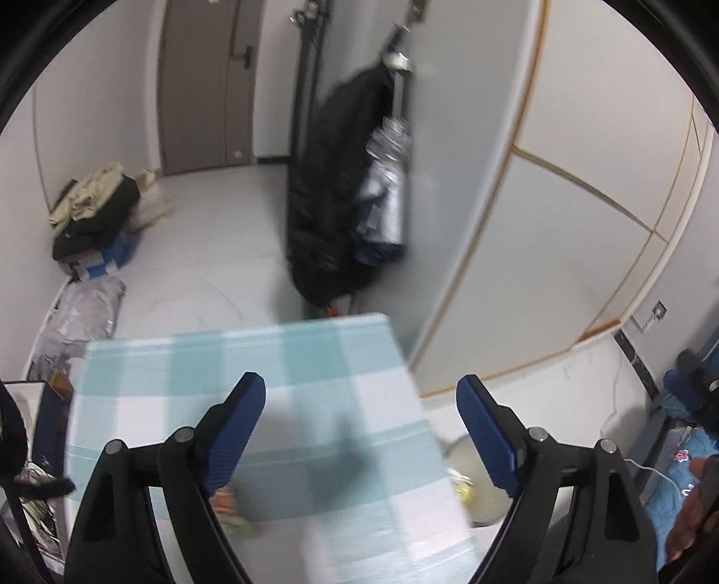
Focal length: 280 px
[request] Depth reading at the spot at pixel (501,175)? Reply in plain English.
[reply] As far as I can tell, the spot at pixel (501,175) is 0.250 meters from the camera.
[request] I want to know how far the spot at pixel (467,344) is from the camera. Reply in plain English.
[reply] Seen from the camera, the spot at pixel (467,344) lies at a depth of 0.501 meters.
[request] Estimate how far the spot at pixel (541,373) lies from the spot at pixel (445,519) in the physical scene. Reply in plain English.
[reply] Straight-line distance, the spot at pixel (445,519) to the spot at pixel (541,373): 0.903 meters.
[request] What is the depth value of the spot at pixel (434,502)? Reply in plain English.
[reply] From the lens, the spot at pixel (434,502) is about 0.214 meters away.
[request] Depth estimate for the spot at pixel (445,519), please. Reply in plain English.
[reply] Seen from the camera, the spot at pixel (445,519) lies at a depth of 0.200 meters.
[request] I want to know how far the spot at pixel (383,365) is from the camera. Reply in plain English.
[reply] From the lens, the spot at pixel (383,365) is about 0.326 meters away.
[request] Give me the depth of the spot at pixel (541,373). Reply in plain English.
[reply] The z-distance from the camera to the spot at pixel (541,373) is 0.861 meters.
